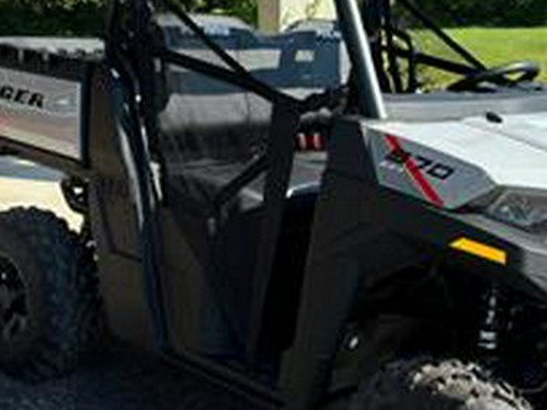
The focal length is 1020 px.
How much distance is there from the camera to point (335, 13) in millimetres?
2814

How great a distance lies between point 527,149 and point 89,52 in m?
1.97

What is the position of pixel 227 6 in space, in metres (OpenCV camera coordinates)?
(-0.23, -1.01, 5.16)

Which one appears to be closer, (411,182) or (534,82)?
(411,182)

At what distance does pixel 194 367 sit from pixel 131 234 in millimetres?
490

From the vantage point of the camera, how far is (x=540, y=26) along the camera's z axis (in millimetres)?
3482

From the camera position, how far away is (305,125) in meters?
2.84

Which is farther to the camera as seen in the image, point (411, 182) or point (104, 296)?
point (104, 296)

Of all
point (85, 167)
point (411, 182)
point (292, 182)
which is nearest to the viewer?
point (411, 182)

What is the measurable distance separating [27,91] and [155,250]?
883 mm

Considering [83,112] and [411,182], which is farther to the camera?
[83,112]

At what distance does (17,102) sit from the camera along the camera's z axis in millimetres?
3846

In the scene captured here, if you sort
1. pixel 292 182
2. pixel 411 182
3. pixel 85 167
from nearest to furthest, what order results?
1. pixel 411 182
2. pixel 292 182
3. pixel 85 167

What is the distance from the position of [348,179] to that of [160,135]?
38.1 inches

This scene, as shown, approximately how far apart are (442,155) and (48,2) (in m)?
22.7

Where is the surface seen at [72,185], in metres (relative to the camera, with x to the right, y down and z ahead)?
(-0.76, -0.07, 3.87)

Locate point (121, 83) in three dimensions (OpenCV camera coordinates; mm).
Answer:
(-508, -405, 3409)

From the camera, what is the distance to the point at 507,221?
241cm

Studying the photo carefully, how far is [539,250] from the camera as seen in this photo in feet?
7.81

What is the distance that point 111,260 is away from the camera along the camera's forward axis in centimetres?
349

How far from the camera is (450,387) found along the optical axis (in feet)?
8.15

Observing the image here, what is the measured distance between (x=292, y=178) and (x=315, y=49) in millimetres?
855

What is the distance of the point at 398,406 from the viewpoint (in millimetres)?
2571
